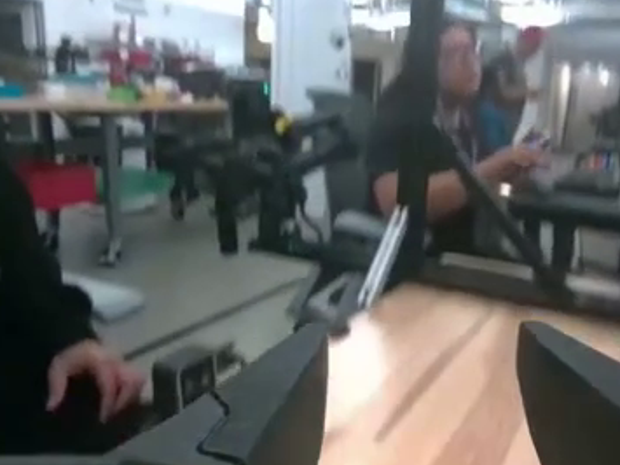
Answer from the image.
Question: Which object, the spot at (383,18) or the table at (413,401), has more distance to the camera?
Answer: The spot at (383,18), it's more distant.

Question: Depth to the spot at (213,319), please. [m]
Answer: Around 2.74 m.

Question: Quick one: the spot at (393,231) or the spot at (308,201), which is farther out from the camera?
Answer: The spot at (308,201) is the more distant one.

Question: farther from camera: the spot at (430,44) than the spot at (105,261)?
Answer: no

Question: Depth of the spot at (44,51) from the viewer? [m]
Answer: Estimated at 3.83 m.

